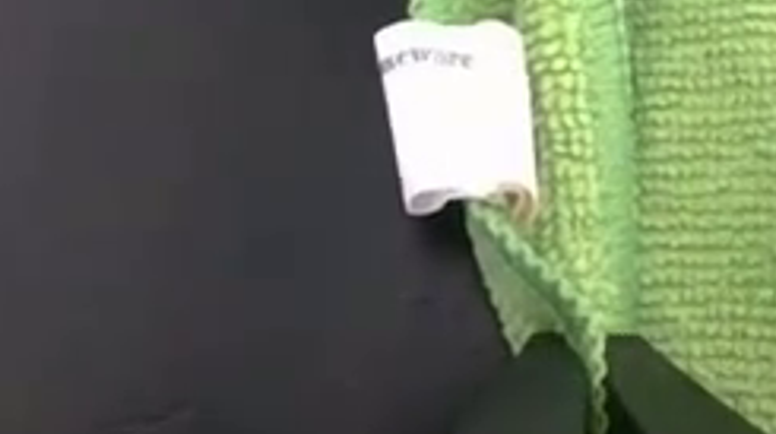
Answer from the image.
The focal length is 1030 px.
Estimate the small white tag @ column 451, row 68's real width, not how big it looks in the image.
1.6 centimeters, roughly.
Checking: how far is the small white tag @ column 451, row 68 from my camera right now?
It's 11.6 centimeters away.
